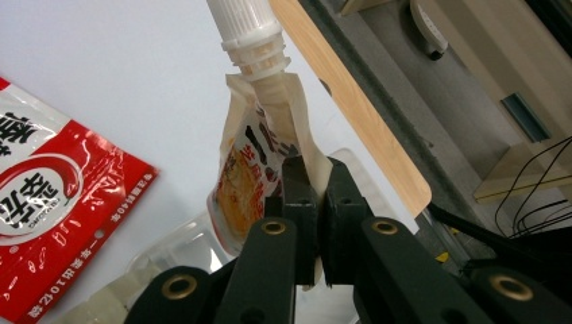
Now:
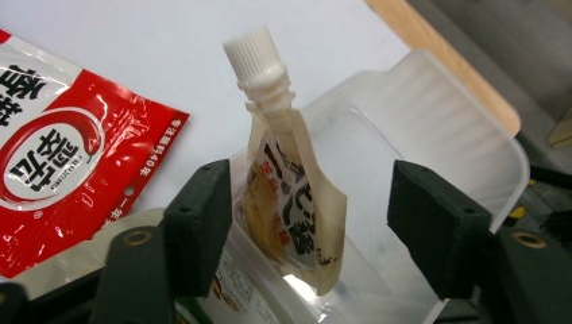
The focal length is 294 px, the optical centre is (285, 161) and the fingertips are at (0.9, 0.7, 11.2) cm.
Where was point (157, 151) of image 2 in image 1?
[128, 200]
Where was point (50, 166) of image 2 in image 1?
[30, 206]
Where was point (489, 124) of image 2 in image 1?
[390, 211]
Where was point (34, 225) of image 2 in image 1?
[9, 259]
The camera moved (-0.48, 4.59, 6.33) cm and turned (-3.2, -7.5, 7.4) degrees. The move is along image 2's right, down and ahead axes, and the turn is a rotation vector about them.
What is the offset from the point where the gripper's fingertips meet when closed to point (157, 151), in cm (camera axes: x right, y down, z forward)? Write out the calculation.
In image 1: (128, 200)
Lens distortion: small
Corrected for the turn = (128, 200) rotated by (3.2, 7.5, -7.4) degrees = (180, 198)
Disparity in y = 198 - 151 = 47 px
Pixels from centre = 198 - 161 = 37 px
Depth = (focal length × move down - pixels from centre × move ahead) / disparity = (294 × 4.59 - 37 × 6.33) / 47 = (1349.46 - 234.21) / 47 = 1115.25 / 47 = 23.7 cm
Right of the camera = (x - centre x) × depth / focal length = (157 - 285) × 23.7 / 294 = -10.3 cm
Down from the camera = (y - centre y) × depth / focal length = (151 - 161) × 23.7 / 294 = -0.8 cm
From the fingertips = (right, down, depth) - fingertips = (-10.3, -0.8, 23.7) - (0.9, 0.7, 11.2) = (-11.2, -1.5, 12.5) cm
Would the fingertips close on that exact spot? no
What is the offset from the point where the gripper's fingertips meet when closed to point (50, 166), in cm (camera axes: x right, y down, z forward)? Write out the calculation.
In image 1: (30, 206)
Lens distortion: small
Corrected for the turn = (30, 206) rotated by (3.2, 7.5, -7.4) degrees = (99, 213)
Disparity in x = 99 - 50 = 49 px
Pixels from centre = 99 - 285 = -186 px
Depth = (focal length × move right - pixels from centre × move ahead) / disparity = (294 × (-0.48) - (-186) × 6.33) / 49 = (-141.12 - (-1177.38)) / 49 = 1036.26 / 49 = 21.1 cm
Right of the camera ≈ -17.0 cm
Down from the camera ≈ 0.4 cm
From the fingertips = (right, down, depth) - fingertips = (-17.0, 0.4, 21.1) - (0.9, 0.7, 11.2) = (-17.9, -0.3, 9.9) cm
Would the fingertips close on that exact spot? no
